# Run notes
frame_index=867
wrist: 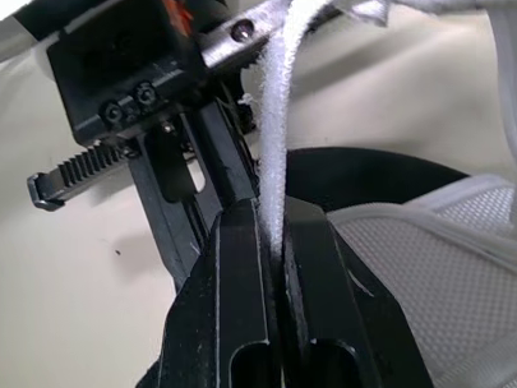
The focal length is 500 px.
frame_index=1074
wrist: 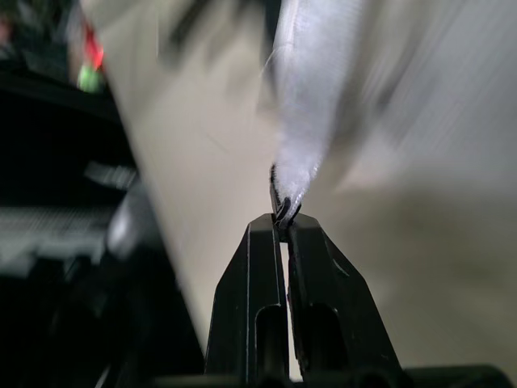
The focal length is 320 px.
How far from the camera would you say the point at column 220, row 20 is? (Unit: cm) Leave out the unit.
16.6
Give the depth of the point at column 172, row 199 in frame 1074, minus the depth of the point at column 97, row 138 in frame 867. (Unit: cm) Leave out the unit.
3.7
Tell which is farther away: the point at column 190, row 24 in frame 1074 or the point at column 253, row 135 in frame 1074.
point at column 190, row 24 in frame 1074
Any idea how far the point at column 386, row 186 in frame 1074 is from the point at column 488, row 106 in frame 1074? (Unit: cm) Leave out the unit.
3.7
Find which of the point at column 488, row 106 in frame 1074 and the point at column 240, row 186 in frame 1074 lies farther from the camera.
point at column 240, row 186 in frame 1074
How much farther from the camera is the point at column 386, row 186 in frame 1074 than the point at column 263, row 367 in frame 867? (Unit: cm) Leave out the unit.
4.0
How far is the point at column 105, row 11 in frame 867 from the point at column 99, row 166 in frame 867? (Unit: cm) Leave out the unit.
6.5
